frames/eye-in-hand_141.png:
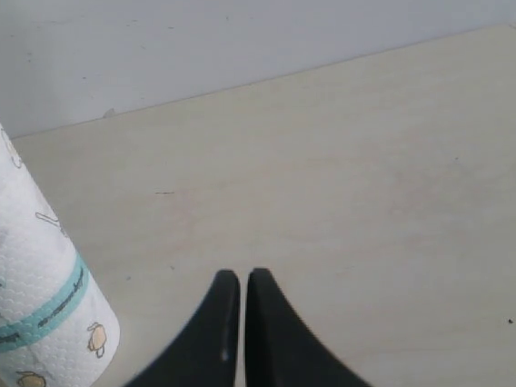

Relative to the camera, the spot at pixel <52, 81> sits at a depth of 25.6 inches.
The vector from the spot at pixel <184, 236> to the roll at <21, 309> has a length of 6.8 inches.
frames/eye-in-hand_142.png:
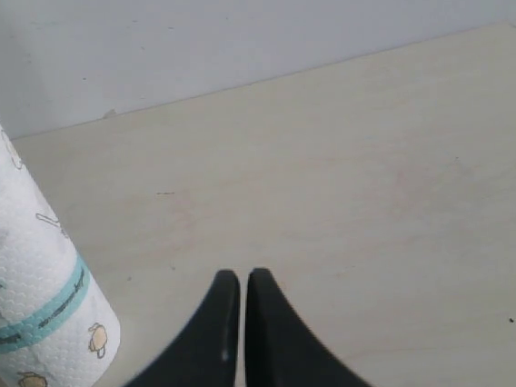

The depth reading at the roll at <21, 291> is 10.2 inches.
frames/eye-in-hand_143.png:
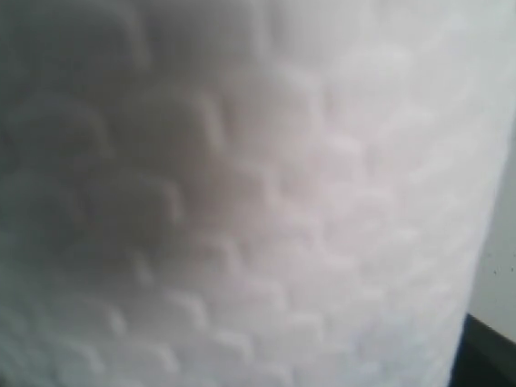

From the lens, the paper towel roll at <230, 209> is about 1.9 inches away.
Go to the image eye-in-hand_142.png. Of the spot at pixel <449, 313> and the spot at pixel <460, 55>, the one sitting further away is the spot at pixel <460, 55>.
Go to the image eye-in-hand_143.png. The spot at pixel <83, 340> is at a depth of 2.1 inches.
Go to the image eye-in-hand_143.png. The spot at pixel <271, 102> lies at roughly 1.7 inches from the camera.
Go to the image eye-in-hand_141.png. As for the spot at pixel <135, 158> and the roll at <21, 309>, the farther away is the spot at pixel <135, 158>.
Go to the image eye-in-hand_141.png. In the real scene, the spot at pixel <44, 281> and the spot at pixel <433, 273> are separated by 10.2 inches, point to point.
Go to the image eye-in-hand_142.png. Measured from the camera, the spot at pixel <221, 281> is 4.3 inches away.
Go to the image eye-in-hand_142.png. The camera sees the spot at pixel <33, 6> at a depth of 23.0 inches.
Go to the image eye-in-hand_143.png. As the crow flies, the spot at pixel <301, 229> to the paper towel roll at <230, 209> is 0.3 inches.
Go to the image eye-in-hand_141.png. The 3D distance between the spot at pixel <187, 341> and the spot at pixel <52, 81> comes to 26.2 inches.
